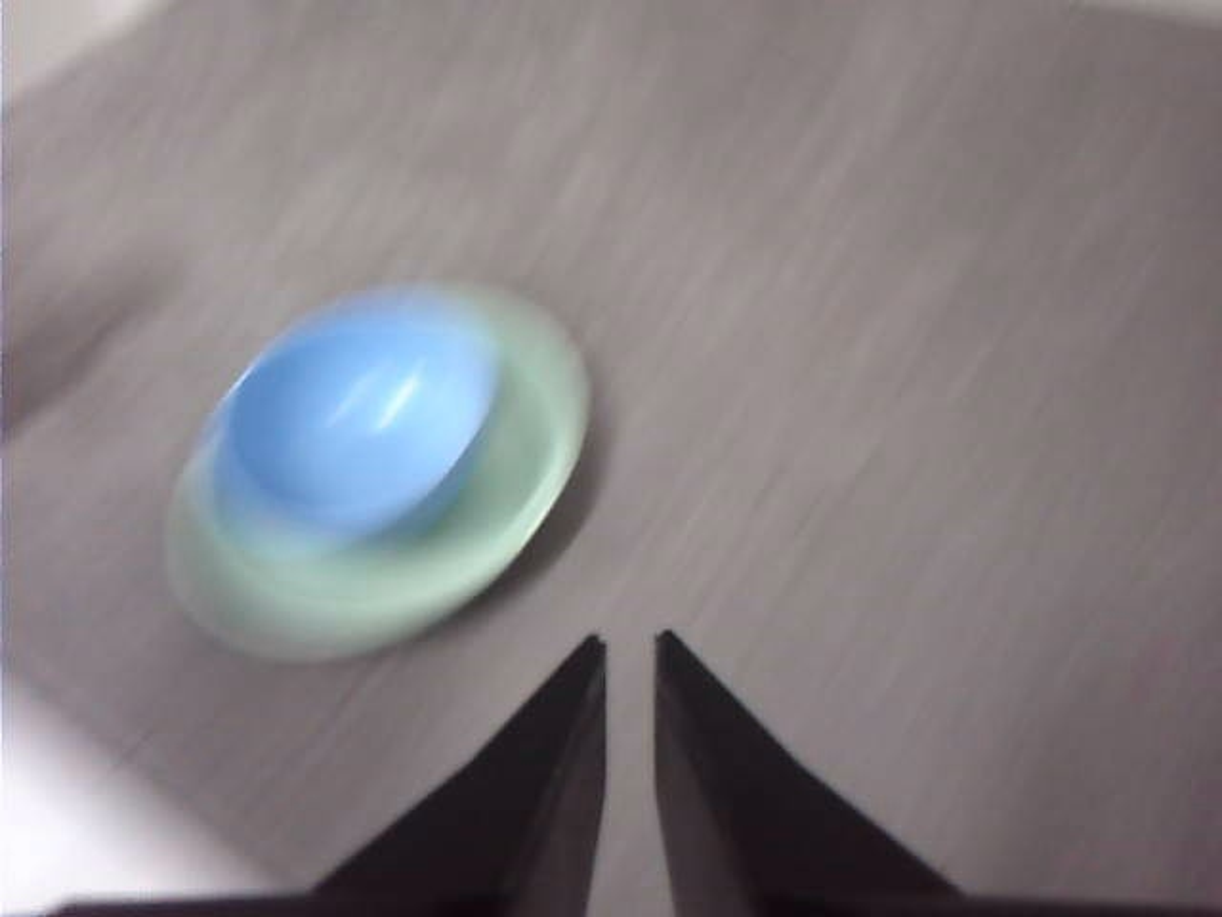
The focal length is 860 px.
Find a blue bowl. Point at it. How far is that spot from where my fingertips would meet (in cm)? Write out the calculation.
Where the fingertips would meet: at (633, 663), depth: about 12.3 cm
Blue bowl: at (346, 430), depth: about 46.8 cm
Ahead = object depth - fingertip depth = 46.8 - 12.3 = 34.5 cm
Right of the fingertips: about -15.3 cm
Down from the fingertips: about -4.3 cm
Straight-line distance = sqrt(ahead^2 + right^2 + down^2) = sqrt(34.5^2 + (-15.3)^2 + (-4.3)^2) = 38.0 cm
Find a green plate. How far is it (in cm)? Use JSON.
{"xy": [273, 602], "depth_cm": 42.7}
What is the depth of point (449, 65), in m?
0.70
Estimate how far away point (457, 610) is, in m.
0.41
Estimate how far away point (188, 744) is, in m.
0.39
